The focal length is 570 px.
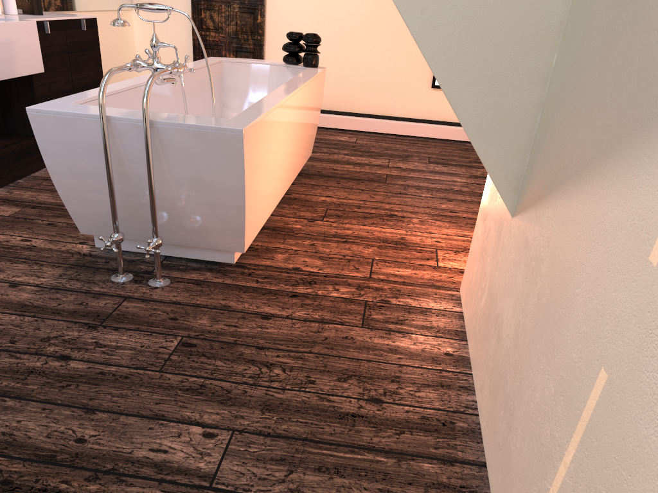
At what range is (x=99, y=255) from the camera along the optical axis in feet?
8.20

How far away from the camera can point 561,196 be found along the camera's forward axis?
3.97ft

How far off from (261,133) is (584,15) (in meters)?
1.29

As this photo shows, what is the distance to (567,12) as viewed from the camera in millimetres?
1385

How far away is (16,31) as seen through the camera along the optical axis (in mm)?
3000

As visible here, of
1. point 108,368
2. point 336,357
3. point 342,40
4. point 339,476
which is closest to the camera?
point 339,476

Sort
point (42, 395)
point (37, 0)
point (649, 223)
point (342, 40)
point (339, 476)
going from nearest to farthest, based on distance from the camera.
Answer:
point (649, 223)
point (339, 476)
point (42, 395)
point (37, 0)
point (342, 40)

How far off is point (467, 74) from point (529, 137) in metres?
0.24

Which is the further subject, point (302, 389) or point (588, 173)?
point (302, 389)

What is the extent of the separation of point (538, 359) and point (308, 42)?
3048 millimetres

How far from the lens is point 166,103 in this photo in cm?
303

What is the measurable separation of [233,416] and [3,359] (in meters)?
0.78

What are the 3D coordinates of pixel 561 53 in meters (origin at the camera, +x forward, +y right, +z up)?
(1.39, 0.57, 0.53)

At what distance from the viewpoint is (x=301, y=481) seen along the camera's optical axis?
1448 millimetres

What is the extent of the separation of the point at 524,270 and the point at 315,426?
72cm

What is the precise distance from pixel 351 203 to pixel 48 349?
1946 millimetres

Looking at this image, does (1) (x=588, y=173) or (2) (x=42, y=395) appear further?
(2) (x=42, y=395)

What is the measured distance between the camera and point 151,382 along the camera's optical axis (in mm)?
1741

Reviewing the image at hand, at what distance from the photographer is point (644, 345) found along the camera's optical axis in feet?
2.50

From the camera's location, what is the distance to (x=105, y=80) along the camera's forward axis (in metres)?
1.97

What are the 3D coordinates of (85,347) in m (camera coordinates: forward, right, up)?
(1.88, -0.80, -0.26)

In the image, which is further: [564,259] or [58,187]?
[58,187]

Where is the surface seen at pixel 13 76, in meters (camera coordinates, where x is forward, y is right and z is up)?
(3.01, -1.67, 1.02)
